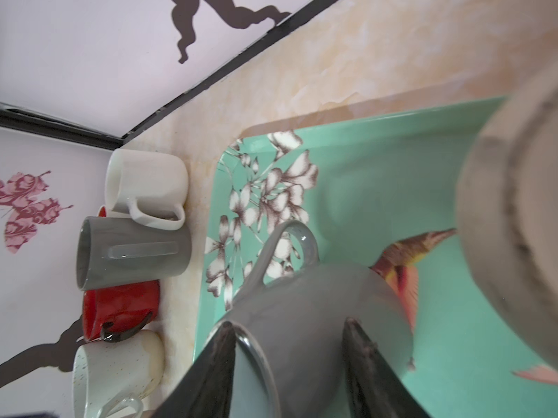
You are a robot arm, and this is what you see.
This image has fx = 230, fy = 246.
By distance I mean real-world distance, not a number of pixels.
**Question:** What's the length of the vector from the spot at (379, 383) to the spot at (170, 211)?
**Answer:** Close to 335 mm.

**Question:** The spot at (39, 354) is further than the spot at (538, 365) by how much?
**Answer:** 485 mm behind.

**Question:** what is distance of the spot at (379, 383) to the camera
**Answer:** 65 mm or so.

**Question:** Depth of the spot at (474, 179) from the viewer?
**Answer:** Depth: 60 mm.

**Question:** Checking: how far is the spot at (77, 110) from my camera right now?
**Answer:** About 545 mm.

